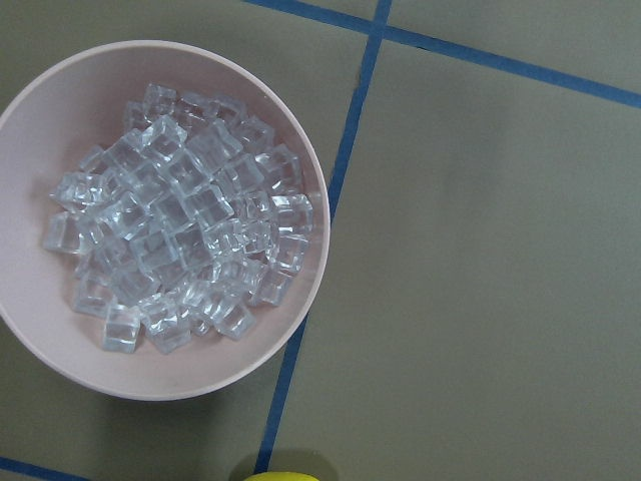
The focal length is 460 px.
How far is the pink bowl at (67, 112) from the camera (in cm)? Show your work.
Physical size ≈ 20.0 cm
Edges: (164, 41), (164, 399)
Size in the image = 399 − 41 = 358 px
Distance = focal length × physical size ÷ size in the image = 460 × 20.0 ÷ 358 = 25.7 cm
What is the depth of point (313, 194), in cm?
27.9
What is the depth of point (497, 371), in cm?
36.2
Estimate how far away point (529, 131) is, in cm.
34.9
